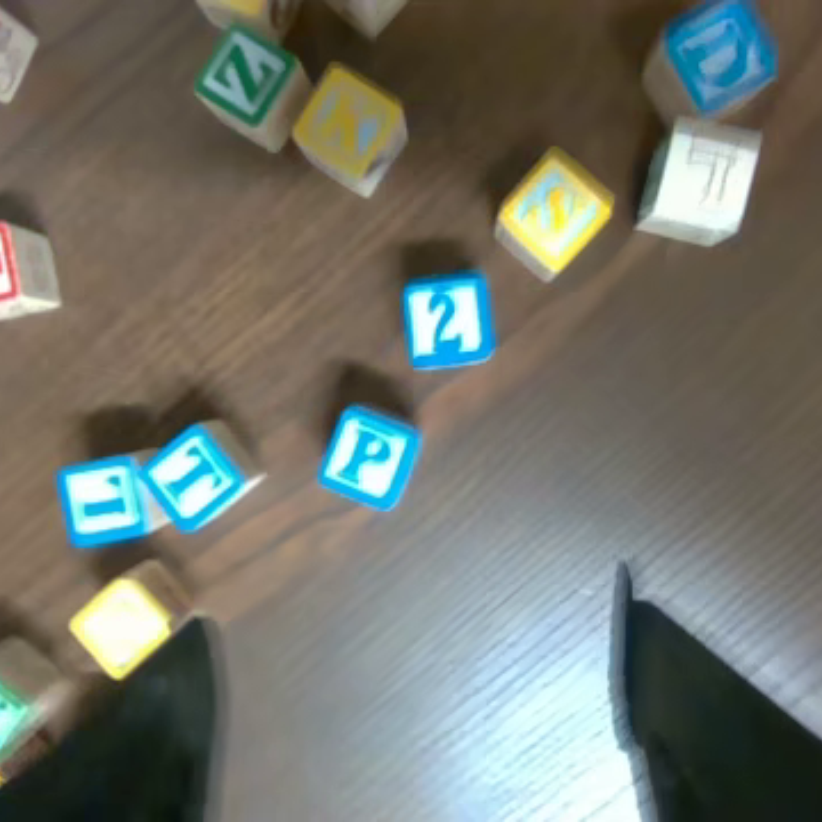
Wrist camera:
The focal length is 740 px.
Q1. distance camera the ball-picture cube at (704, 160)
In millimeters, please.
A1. 255 mm

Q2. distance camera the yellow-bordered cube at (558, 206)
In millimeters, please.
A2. 259 mm

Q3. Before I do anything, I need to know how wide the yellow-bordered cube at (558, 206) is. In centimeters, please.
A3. 3.7 cm

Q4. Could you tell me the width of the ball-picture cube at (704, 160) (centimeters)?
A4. 3.4 cm

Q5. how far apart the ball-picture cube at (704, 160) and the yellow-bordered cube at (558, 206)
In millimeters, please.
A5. 52 mm

